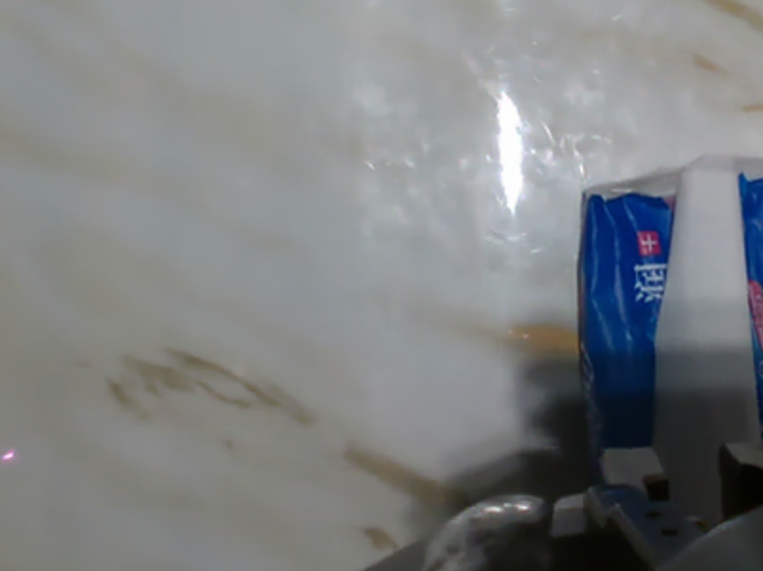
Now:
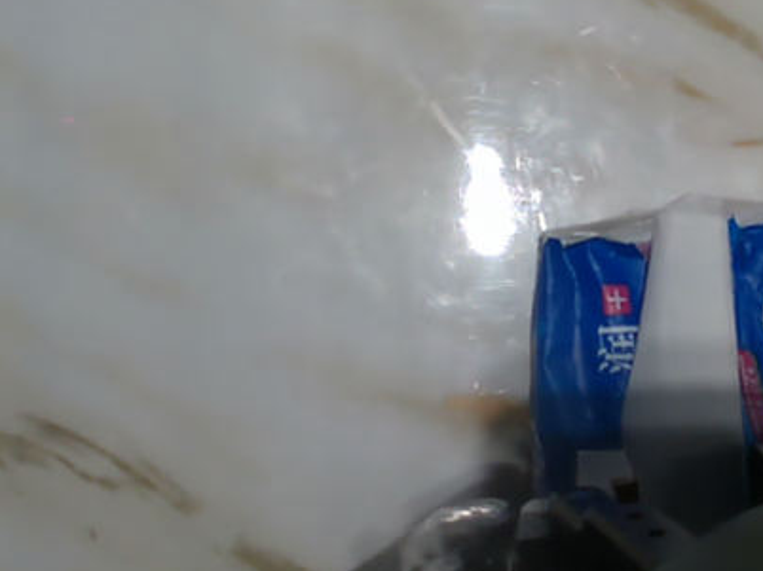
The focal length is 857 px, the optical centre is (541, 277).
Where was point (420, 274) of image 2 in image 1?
[484, 226]
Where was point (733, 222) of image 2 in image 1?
[742, 177]
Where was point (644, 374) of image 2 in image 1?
[672, 305]
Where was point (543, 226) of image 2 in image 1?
[585, 183]
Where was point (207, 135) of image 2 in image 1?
[305, 117]
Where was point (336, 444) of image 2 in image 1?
[422, 367]
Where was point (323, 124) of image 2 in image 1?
[400, 104]
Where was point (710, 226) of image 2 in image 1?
[724, 181]
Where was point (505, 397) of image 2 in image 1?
[558, 323]
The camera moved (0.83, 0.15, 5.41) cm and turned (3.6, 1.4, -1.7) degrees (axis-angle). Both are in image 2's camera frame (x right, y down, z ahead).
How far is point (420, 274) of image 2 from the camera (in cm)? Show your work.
Match in image 1: (484, 226)
Lens distortion: small
With the camera's turn undone = (484, 226) rotated by (-3.6, -1.4, 1.7) degrees = (464, 278)
Disparity in x = 464 − 420 = 44 px
Pixels from centre = 464 − 541 = -77 px
Depth = (focal length × move right − pixels from centre × move ahead) ÷ disparity = (857 × 0.83 − (-77) × 5.41) ÷ 44 = (711.31 − (-416.57)) ÷ 44 = 1127.88 ÷ 44 = 25.6 cm
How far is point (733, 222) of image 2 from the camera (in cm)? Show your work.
Match in image 1: (742, 177)
Lens distortion: small
With the camera's turn undone = (742, 177) rotated by (-3.6, -1.4, 1.7) degrees = (721, 237)
Disparity in y = 237 − 222 = 15 px
Pixels from centre = 237 − 277 = -40 px
Depth = (focal length × move down − pixels from centre × move ahead) ÷ disparity = (857 × 0.15 − (-40) × 5.41) ÷ 15 = (128.55 − (-216.4)) ÷ 15 = 344.95 ÷ 15 = 23.0 cm
